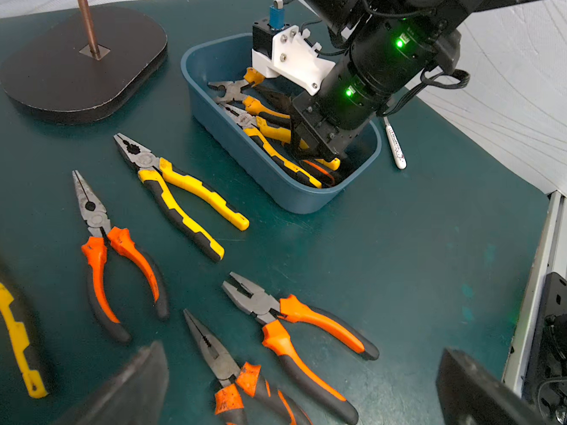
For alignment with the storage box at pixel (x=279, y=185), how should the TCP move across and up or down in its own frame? Shift 2.5 centimetres left and 3.6 centimetres down.
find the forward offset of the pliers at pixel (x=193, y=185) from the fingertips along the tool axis I'd say 22.4 centimetres.
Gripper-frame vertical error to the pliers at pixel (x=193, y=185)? It's 3.7 centimetres down in the gripper's frame.
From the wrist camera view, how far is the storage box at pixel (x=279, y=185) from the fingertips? 22.6 centimetres away.
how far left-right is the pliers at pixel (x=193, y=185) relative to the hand Should be 11.8 centimetres left.
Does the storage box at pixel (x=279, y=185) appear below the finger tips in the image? No.
